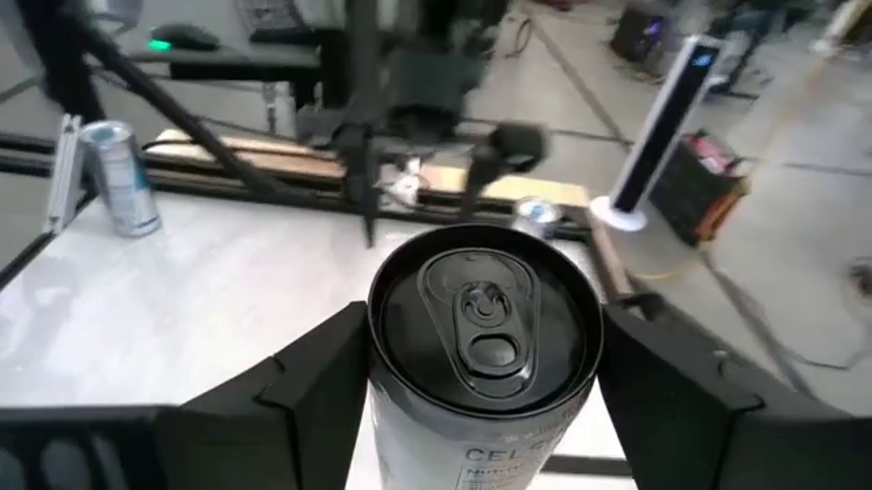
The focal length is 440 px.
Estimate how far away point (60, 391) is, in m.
0.407
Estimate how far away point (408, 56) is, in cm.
30.0
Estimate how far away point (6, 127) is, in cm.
64.3
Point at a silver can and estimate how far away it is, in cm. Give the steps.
Pixel: (537, 211)
Edges: (515, 209), (557, 224)
Apparent span = sqrt((557 - 515)^2 + (224 - 209)^2) = 45 px
Real span ≈ 5.2 cm
Distance = focal length * real span / apparent span = 440 * 5.2 / 45 = 50.8 cm
